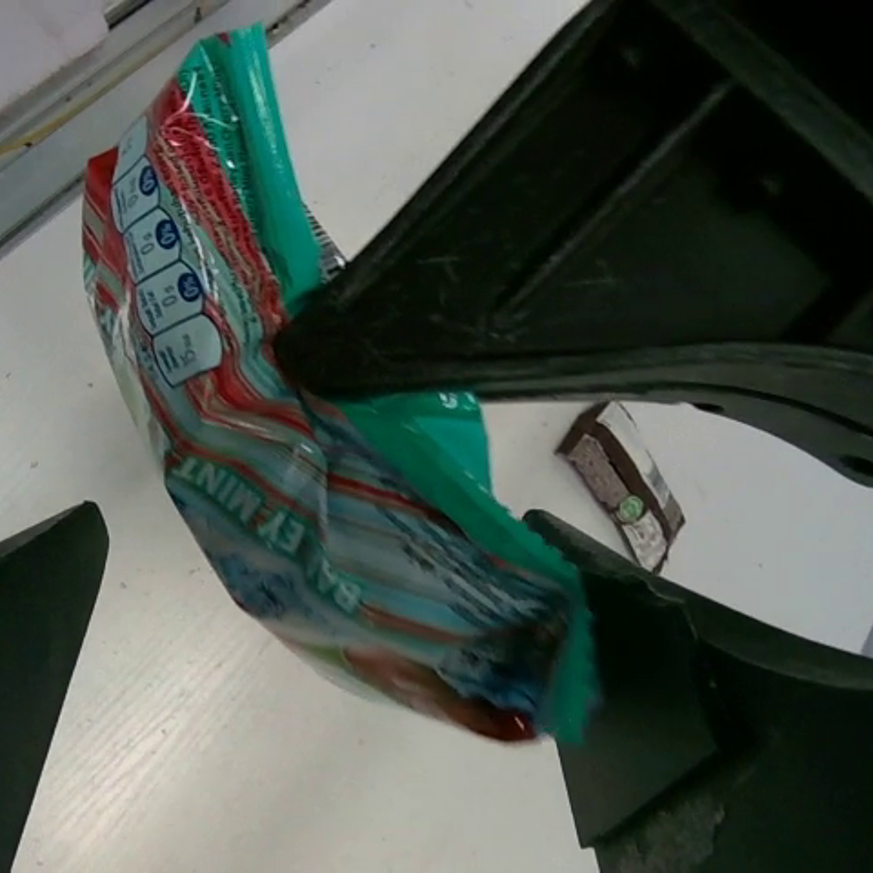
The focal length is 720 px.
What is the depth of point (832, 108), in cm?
10.1
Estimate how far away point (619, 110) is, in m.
0.115
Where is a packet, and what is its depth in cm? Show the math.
Location: (351, 526)
Edge pixels: (135, 124), (491, 737)
Size in pixels = sqrt((491 - 135)^2 + (737 - 124)^2) = 709 px
Actual size: about 11.4 cm
Distance from the camera = focal length * actual size / size in pixels = 720 * 11.4 / 709 = 11.6 cm
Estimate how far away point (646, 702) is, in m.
0.088
